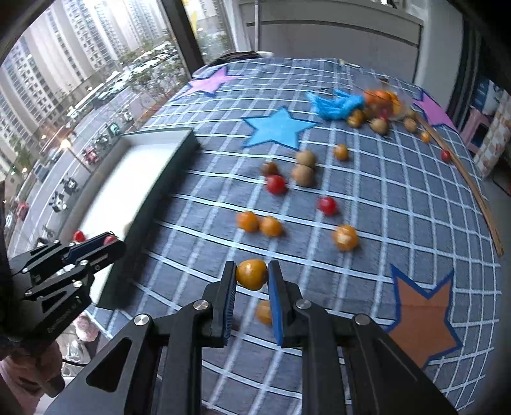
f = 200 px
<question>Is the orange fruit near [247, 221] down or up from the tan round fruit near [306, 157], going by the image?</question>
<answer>Down.</answer>
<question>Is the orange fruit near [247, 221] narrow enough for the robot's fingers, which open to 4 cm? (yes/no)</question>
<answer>Yes.</answer>
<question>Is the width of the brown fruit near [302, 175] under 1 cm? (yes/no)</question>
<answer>No.</answer>
